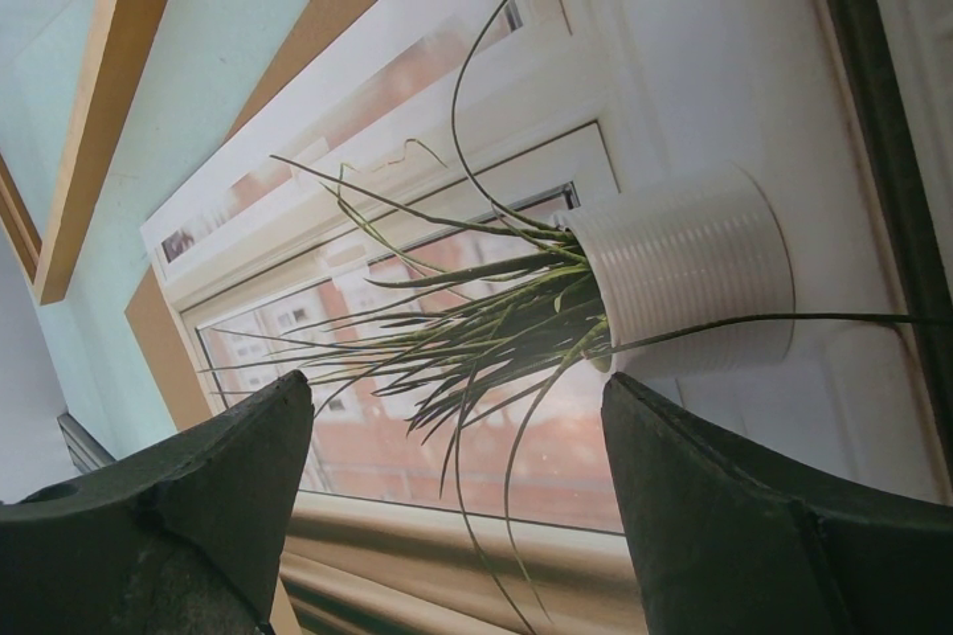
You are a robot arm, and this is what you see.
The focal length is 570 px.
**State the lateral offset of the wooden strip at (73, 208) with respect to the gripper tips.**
Maybe 25.8 cm left.

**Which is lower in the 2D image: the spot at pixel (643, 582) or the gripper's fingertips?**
The spot at pixel (643, 582) is lower in the 2D image.

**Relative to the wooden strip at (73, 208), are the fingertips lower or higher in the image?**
In the image, the fingertips appear lower than the wooden strip at (73, 208).

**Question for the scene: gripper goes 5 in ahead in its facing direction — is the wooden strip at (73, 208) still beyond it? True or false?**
true

